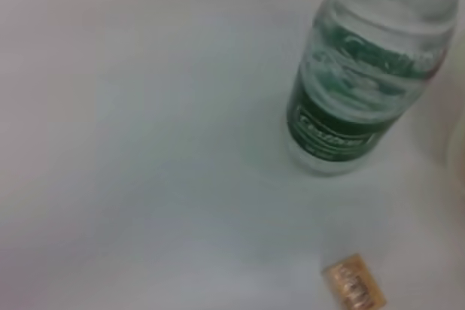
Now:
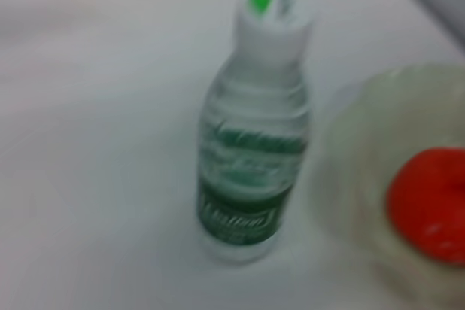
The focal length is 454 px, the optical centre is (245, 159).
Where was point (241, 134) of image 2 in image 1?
[363, 44]
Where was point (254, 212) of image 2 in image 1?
[353, 133]
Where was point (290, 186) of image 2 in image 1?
[402, 112]
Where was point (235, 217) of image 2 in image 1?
[331, 136]
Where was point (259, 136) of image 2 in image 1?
[385, 53]
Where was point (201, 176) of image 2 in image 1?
[300, 85]
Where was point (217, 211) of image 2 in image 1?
[311, 125]
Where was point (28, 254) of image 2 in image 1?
[112, 132]
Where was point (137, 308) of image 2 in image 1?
[212, 203]
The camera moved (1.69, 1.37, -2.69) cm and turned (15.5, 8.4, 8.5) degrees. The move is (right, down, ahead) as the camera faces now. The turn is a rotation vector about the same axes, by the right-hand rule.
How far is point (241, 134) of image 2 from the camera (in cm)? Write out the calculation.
Match in image 1: (363, 44)
Lens distortion: small
Without the rotation = (363, 44) rotated by (-15.5, -8.4, -8.5) degrees = (283, 160)
Disparity in x = 283 − 241 = 42 px
Pixels from centre = 283 − 245 = 38 px
Depth = (focal length × move right − pixels from centre × move ahead) / disparity = (454 × 1.69 − 38 × (-2.69)) / 42 = (767.26 − (-102.22)) / 42 = 869.48 / 42 = 20.7 cm
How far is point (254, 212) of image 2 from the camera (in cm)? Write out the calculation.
Match in image 1: (353, 133)
Lens distortion: small
Without the rotation = (353, 133) rotated by (-15.5, -8.4, -8.5) degrees = (290, 245)
Disparity in x = 290 − 254 = 36 px
Pixels from centre = 290 − 245 = 45 px
Depth = (focal length × move right − pixels from centre × move ahead) / disparity = (454 × 1.69 − 45 × (-2.69)) / 36 = (767.26 − (-121.05)) / 36 = 888.31 / 36 = 24.7 cm
